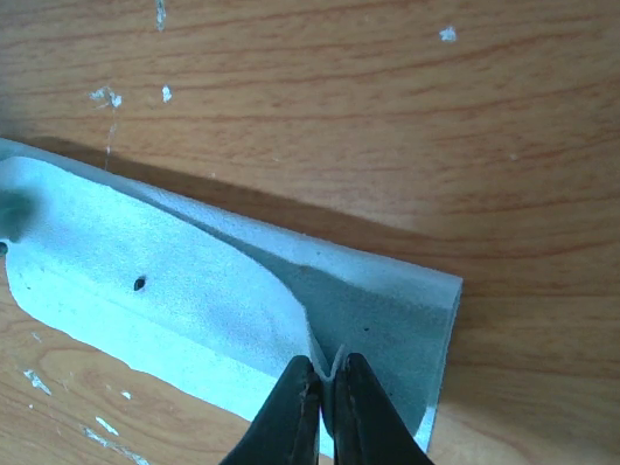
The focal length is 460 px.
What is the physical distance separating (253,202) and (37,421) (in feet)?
0.451

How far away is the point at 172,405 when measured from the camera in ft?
0.450

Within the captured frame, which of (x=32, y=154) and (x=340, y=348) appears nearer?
(x=340, y=348)

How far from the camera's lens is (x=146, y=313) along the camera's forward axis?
11.2 cm

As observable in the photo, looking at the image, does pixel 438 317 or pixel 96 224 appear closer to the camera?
pixel 438 317

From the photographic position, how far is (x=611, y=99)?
6.9cm

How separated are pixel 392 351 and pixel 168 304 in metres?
0.052

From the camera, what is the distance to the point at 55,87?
12.1cm

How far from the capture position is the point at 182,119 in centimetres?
10.6

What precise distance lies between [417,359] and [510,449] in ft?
0.092

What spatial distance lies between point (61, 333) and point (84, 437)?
4.1cm

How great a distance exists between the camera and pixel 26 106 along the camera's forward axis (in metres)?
0.128

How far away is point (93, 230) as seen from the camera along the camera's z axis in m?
0.116

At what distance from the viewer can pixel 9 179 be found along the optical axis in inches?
4.99

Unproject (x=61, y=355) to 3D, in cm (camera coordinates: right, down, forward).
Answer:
(-8.3, 4.1, 15.5)

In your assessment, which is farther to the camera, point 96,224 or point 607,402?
point 96,224

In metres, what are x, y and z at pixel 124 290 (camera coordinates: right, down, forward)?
(-0.045, 0.014, 0.113)

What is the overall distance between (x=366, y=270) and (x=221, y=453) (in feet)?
0.266

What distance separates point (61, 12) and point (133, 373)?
0.336 feet

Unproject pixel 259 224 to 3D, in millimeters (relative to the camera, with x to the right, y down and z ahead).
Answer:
(-11, -2, 98)

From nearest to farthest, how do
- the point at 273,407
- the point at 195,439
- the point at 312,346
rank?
the point at 273,407 < the point at 312,346 < the point at 195,439

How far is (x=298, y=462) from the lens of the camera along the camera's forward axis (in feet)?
0.206

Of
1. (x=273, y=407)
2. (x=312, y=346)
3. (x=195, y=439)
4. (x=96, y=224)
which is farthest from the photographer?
(x=195, y=439)
